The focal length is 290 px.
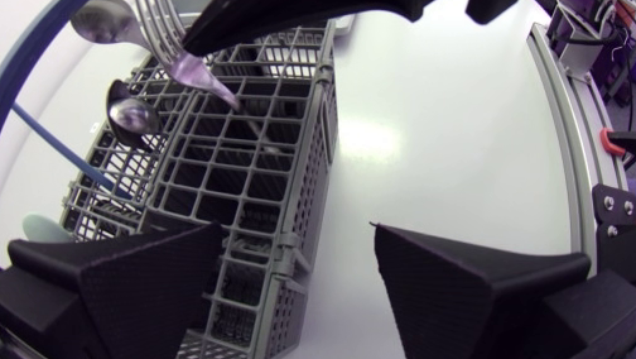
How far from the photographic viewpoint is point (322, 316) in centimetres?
20.4

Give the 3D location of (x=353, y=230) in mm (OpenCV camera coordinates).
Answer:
(30, 43, 234)

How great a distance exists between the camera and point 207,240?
0.091 metres

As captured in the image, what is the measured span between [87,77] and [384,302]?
608 millimetres

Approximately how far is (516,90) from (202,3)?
1.632ft

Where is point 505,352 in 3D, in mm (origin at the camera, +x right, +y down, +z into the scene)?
(35, 33, 38)

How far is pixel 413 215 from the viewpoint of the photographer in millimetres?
234

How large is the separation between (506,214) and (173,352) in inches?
10.52

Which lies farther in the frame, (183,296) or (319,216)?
(319,216)

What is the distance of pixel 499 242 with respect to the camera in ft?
0.697

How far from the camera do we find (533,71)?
296mm

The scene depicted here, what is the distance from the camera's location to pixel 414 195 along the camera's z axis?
242mm

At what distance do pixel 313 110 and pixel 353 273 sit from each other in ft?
0.447

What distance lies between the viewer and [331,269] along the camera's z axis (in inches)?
8.71

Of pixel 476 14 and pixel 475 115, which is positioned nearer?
pixel 476 14

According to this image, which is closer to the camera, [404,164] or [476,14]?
[476,14]

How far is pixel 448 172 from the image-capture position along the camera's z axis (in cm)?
24.8

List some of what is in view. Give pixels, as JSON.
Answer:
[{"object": "fork", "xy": [177, 44]}]
